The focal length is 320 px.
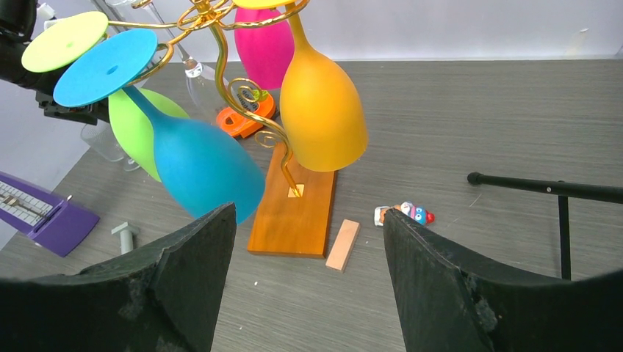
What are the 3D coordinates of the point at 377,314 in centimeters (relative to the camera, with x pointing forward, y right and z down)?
(40.3, 8.1, 17.5)

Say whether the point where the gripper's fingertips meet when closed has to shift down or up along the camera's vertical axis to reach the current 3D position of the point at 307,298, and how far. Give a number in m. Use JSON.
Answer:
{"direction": "down", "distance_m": 0.151}

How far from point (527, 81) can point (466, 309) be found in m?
0.624

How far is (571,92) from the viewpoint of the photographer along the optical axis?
515 mm

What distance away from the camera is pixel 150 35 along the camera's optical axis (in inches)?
8.34

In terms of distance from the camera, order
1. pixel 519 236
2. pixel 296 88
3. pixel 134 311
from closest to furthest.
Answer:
pixel 134 311, pixel 296 88, pixel 519 236

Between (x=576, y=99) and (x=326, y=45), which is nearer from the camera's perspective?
(x=576, y=99)

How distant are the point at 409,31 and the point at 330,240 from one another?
45.6 cm

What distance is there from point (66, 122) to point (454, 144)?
905mm

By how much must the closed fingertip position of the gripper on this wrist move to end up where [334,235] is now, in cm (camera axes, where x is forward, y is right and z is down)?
(32.9, 3.5, 7.1)

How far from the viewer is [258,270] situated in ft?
1.574

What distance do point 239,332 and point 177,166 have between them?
0.283 meters

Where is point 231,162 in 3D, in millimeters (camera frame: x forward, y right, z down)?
(281, -72, -13)

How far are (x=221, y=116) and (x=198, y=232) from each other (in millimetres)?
612

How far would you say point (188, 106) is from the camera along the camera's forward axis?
2.536ft

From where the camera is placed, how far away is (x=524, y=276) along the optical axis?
0.223ft

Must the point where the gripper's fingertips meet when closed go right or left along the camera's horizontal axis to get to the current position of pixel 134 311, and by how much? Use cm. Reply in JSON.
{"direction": "left", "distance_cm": 3.5}

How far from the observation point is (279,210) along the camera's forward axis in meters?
0.507

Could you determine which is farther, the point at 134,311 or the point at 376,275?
the point at 376,275

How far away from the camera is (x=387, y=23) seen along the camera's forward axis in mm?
640

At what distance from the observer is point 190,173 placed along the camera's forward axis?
0.261 metres

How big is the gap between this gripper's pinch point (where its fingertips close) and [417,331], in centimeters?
6.9

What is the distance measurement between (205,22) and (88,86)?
0.411 ft

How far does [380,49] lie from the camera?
0.693 m

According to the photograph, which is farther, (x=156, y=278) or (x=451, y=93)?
(x=451, y=93)

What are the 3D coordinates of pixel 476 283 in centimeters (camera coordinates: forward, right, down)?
(6.4, 3.3, 2.2)

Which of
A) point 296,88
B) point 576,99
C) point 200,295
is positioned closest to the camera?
point 200,295
